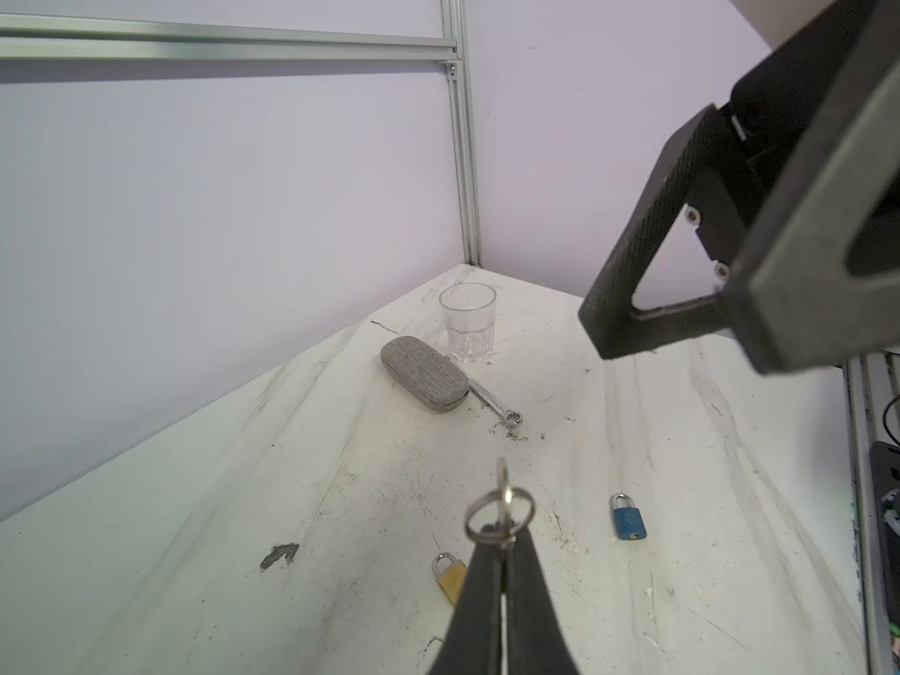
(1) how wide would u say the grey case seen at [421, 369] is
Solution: approx. 6.2 cm
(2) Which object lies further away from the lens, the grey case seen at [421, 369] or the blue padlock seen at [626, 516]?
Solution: the grey case
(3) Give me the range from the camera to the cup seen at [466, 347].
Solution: approx. 56.1 cm
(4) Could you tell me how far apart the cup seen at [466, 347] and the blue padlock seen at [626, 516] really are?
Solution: approx. 30.2 cm
